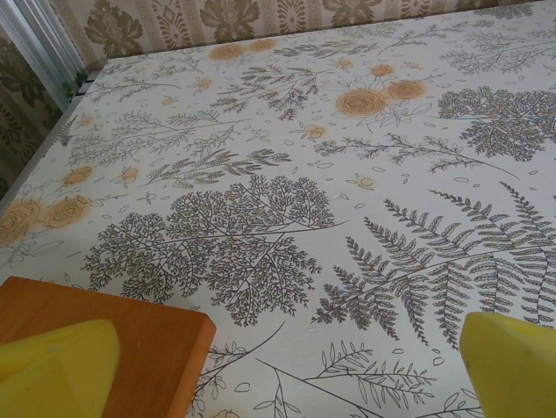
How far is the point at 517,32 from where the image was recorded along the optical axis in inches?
12.93

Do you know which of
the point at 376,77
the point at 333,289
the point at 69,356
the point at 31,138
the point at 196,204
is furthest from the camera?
the point at 31,138

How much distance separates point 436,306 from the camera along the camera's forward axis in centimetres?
16.5

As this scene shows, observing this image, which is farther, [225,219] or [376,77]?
[376,77]

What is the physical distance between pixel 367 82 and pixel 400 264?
189 mm

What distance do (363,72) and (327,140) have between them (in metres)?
0.104

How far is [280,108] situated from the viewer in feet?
0.966

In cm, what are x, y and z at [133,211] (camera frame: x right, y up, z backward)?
(-10.0, -0.2, -23.6)

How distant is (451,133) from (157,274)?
222 mm

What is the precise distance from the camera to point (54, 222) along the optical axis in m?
0.240

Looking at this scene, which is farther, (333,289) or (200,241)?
(200,241)

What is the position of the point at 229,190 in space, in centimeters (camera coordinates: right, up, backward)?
(-3.4, 1.3, -23.7)

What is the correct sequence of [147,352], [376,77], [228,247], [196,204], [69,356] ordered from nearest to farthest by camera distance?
[69,356], [147,352], [228,247], [196,204], [376,77]

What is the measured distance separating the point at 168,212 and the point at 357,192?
12.6cm

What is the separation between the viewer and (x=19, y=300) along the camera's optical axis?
0.178 m

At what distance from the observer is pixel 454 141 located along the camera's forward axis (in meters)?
0.238

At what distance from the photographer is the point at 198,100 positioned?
1.055 feet

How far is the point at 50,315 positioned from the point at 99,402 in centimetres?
10.7

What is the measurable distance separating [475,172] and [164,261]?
20.3 cm

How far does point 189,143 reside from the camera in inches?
10.98

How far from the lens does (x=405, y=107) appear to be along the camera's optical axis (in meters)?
0.273

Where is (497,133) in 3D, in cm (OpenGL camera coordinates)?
(15.6, 5.4, -23.9)

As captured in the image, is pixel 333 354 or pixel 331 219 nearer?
pixel 333 354
